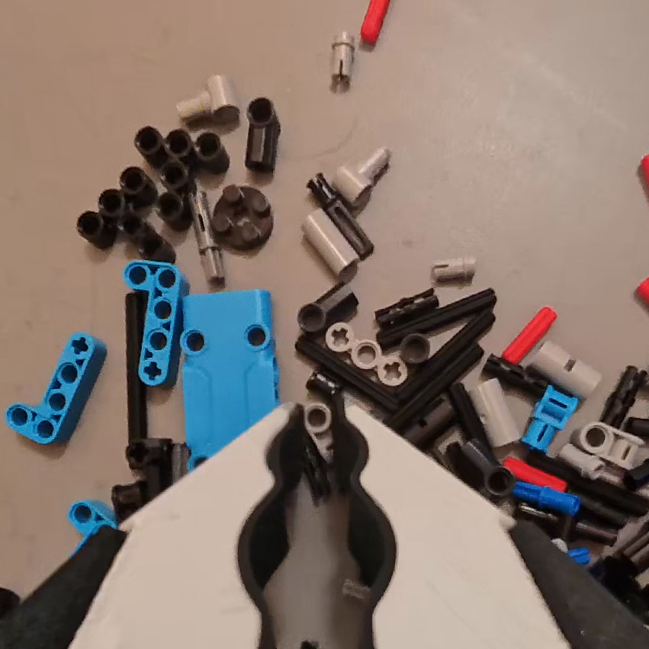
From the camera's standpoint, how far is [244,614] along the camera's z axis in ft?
0.239

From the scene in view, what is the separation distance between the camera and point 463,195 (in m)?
0.169

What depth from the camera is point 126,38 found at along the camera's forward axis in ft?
0.623

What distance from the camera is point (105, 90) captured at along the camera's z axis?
0.616ft

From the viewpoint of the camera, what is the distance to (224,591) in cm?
7.7

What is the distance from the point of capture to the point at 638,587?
13.6 centimetres
